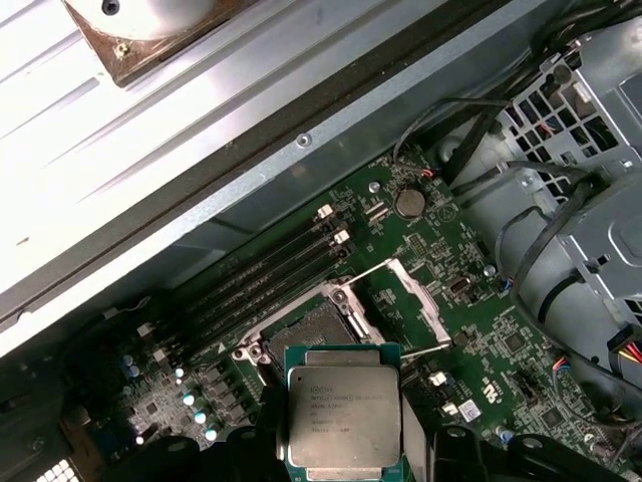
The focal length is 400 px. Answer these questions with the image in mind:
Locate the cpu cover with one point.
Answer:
[430, 314]

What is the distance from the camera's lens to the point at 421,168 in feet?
0.924

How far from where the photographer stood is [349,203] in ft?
0.936

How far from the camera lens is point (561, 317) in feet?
0.946

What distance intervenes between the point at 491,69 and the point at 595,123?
2.82 inches

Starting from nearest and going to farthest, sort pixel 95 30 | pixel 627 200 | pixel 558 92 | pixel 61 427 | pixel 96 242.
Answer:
pixel 96 242 → pixel 627 200 → pixel 558 92 → pixel 61 427 → pixel 95 30

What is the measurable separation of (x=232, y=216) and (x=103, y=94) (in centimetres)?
19.6

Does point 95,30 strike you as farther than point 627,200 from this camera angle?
Yes

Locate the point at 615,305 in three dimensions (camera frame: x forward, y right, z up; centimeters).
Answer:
(28.9, 21.7, -4.4)

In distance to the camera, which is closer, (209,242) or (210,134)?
(209,242)

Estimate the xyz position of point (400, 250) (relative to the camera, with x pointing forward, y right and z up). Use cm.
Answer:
(28.4, 5.7, -0.3)

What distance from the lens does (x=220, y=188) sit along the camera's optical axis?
137 millimetres

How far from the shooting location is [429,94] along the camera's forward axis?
217 millimetres

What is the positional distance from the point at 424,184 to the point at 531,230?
87 millimetres

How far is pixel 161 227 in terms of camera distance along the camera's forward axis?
136 mm

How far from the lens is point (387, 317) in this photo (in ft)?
0.925

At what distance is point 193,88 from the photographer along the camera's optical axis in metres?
0.308

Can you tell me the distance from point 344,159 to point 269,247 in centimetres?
8.7
